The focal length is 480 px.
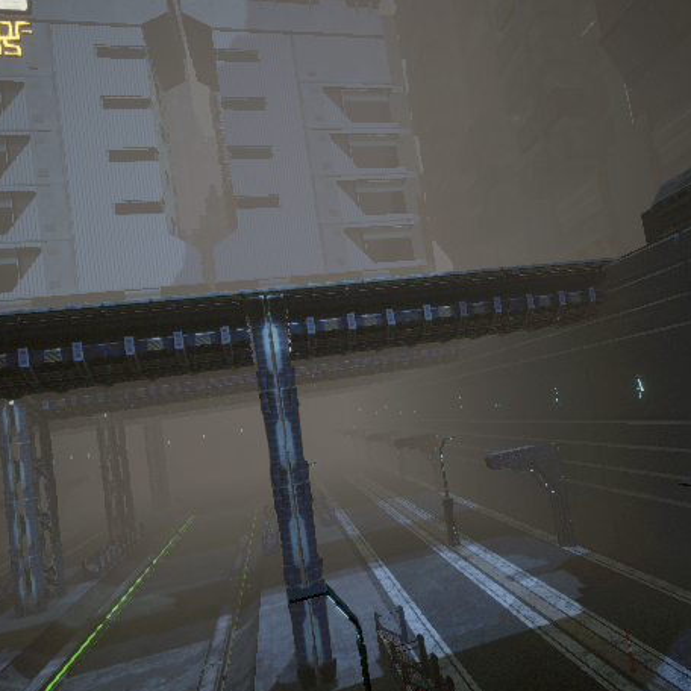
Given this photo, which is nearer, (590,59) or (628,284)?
(628,284)

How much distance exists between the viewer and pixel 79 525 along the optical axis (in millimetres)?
57301

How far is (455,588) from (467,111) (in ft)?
189

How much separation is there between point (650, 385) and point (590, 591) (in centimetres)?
794

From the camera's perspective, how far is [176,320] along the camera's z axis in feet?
50.1

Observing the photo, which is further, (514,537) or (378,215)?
(378,215)

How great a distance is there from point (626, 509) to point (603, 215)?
27.5 metres

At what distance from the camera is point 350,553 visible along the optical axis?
27100mm

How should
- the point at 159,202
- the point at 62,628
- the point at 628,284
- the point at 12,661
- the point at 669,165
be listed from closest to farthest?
the point at 628,284
the point at 12,661
the point at 62,628
the point at 669,165
the point at 159,202

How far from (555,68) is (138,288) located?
44863mm

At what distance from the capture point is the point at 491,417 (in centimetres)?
2946

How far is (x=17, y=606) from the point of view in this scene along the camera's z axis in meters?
26.9

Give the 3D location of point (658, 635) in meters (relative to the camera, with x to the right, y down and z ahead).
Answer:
(9.31, 8.63, 13.09)

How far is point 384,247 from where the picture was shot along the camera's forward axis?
2369 inches

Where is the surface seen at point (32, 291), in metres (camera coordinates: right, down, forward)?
(-31.17, -5.30, 53.59)

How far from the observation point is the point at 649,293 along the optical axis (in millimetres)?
15619

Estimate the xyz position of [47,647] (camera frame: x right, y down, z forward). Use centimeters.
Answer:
(-1351, 1400, 2369)

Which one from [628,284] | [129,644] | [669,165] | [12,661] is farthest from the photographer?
[669,165]

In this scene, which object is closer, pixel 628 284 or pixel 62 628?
pixel 628 284

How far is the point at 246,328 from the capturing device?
15742 millimetres

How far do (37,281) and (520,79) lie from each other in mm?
50752

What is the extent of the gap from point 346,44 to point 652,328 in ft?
200

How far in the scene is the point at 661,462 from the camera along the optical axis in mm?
15804
